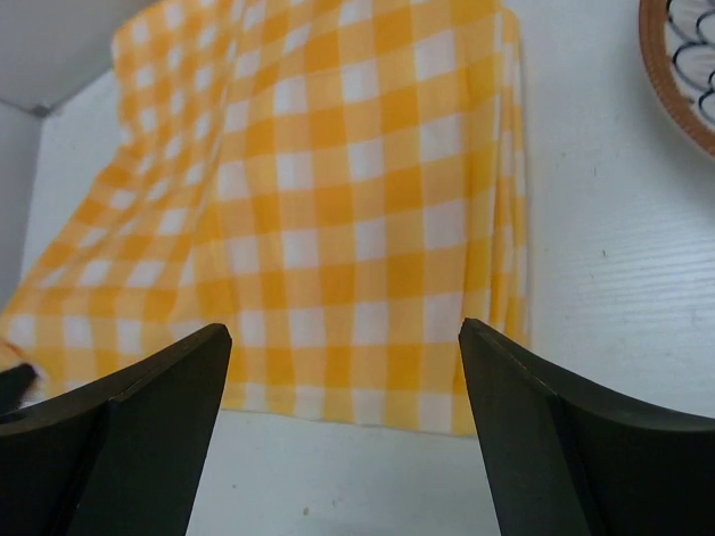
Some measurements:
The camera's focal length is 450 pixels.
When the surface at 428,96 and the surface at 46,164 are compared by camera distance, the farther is the surface at 46,164.
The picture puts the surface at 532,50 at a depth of 0.262 m.
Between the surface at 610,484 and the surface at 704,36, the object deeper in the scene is the surface at 704,36.
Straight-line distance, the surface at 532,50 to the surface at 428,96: 0.065 m.
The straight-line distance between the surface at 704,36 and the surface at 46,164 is 0.765 m.
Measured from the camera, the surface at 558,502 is 0.077 m away.
